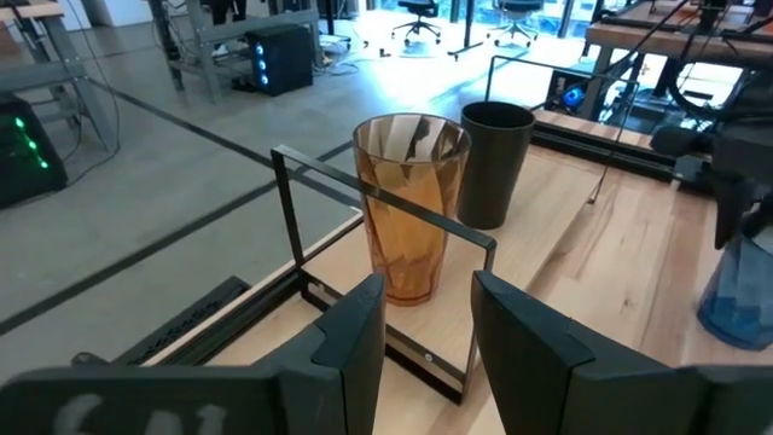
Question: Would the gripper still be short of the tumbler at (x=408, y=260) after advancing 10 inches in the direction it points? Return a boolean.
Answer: false

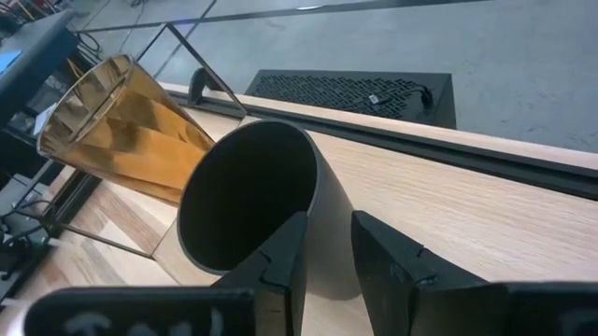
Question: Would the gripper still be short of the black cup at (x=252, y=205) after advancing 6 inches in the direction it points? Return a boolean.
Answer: false

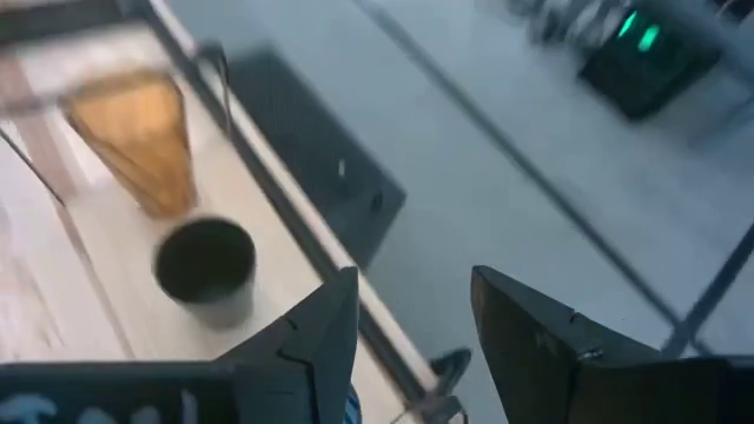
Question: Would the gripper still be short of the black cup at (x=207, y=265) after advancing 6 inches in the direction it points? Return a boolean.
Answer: true

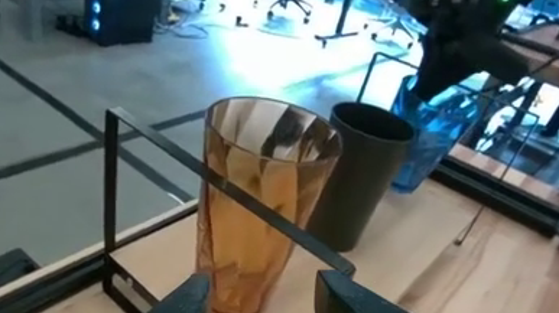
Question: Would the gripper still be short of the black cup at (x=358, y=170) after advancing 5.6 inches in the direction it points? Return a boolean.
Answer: true

